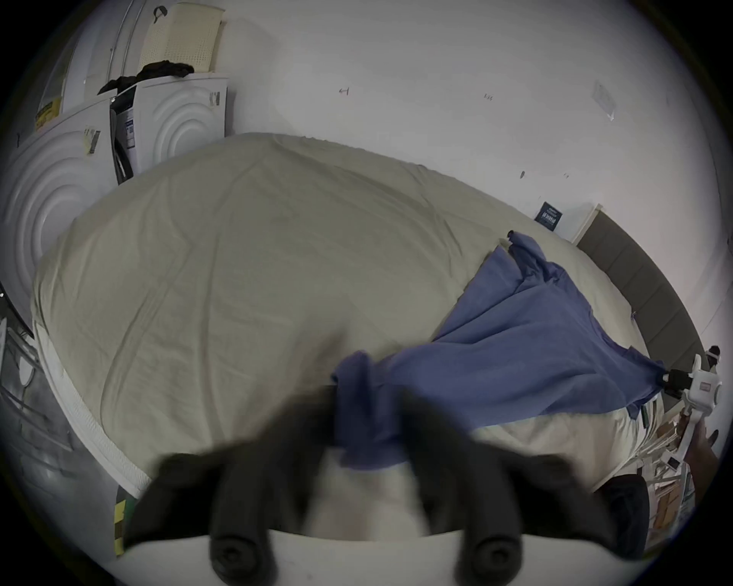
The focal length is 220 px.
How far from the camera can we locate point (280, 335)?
0.18 meters

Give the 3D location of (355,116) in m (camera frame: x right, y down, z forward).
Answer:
(-0.052, -0.848, 0.808)

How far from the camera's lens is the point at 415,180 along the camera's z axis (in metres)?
0.60

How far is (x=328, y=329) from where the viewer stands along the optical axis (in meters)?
0.19

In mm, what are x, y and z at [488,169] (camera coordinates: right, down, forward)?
(624, -637, 880)

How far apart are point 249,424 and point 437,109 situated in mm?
1202

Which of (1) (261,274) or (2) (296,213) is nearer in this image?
(1) (261,274)

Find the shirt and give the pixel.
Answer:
[369,412]

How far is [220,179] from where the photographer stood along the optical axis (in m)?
0.34

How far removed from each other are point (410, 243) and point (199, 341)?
0.960 ft

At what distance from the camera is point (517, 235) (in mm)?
379

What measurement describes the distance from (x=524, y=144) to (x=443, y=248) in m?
1.05

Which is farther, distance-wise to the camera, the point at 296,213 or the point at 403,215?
the point at 403,215

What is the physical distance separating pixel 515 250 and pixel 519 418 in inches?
14.05

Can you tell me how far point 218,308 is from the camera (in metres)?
0.18

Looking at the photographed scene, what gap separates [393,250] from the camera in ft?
0.96

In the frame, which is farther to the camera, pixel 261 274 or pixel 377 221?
pixel 377 221

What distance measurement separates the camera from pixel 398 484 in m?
0.11
